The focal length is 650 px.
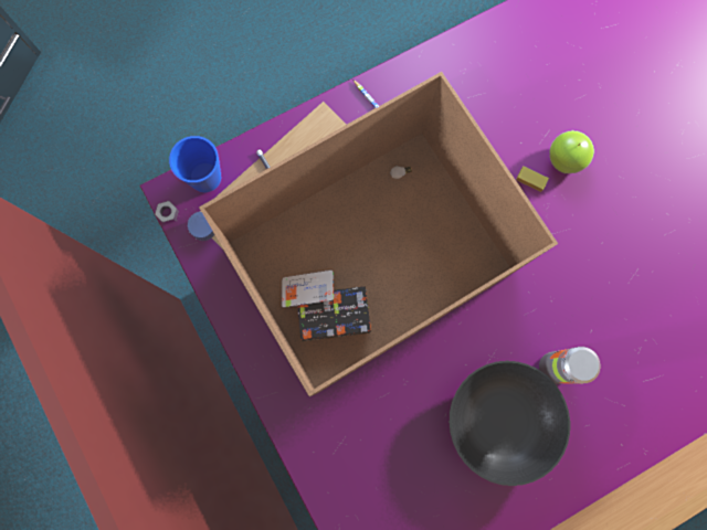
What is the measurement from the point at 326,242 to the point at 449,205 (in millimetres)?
224

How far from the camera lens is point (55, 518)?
1.908 metres

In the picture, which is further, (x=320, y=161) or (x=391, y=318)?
(x=391, y=318)

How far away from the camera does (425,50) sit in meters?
1.189

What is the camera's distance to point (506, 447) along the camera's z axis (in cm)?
105.5

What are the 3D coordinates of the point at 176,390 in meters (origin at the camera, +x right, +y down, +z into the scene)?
(-0.376, 0.266, 1.372)

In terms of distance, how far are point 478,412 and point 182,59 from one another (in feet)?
5.454

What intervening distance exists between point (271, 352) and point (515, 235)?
1.444 ft

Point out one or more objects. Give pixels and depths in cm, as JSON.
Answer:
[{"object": "cap", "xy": [200, 228], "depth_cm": 108.9}, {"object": "box", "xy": [336, 316], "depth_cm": 104.7}, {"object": "bowl", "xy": [509, 423], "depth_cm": 106.3}, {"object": "cup", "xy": [197, 163], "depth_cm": 112.7}]

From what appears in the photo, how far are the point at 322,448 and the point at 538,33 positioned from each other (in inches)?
33.11

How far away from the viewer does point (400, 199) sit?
113.1 centimetres

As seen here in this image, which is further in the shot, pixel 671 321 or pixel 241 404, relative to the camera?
pixel 241 404

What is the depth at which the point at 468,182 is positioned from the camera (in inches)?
42.24

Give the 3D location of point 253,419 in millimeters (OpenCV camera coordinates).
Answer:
(-305, 470, 1975)

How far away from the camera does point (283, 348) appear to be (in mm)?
863

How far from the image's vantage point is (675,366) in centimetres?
109.1

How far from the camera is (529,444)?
1053mm
